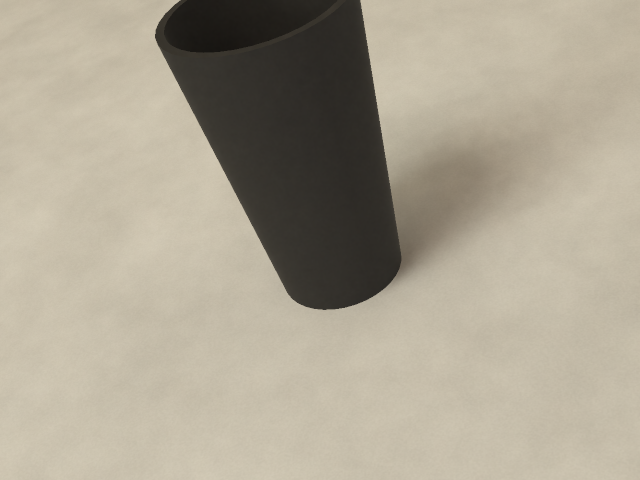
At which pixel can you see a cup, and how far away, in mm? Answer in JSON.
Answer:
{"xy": [294, 135], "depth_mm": 296}

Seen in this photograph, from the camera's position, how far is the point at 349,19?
28.9 centimetres

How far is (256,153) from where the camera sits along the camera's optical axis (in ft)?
0.99

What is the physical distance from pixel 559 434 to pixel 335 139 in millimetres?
112

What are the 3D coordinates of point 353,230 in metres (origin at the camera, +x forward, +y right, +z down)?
(0.327, 0.011, -0.003)

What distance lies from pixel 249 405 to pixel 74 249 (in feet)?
0.48

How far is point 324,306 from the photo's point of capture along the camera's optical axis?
349 mm

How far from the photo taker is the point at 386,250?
0.34 meters

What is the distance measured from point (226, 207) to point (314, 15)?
118 millimetres

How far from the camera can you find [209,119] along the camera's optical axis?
11.86 inches

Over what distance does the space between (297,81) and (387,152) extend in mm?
142

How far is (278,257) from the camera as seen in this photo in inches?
13.38

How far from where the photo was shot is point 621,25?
45.3 cm

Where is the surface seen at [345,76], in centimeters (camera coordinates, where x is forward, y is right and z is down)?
(29.4, 0.8, -5.0)

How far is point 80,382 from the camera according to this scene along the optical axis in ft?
1.17

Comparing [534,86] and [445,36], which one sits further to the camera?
[445,36]

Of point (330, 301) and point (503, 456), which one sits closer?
point (503, 456)

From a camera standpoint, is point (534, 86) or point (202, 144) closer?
point (534, 86)
